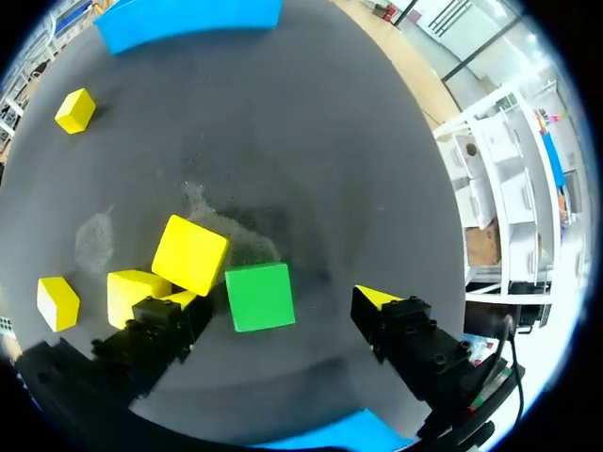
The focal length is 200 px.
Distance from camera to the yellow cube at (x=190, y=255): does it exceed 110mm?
No.
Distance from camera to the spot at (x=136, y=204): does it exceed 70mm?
Yes.
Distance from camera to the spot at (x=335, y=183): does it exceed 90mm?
Yes.
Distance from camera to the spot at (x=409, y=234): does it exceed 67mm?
Yes.
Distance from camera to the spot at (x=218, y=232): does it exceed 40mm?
Yes.
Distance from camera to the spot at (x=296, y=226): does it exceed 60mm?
Yes.
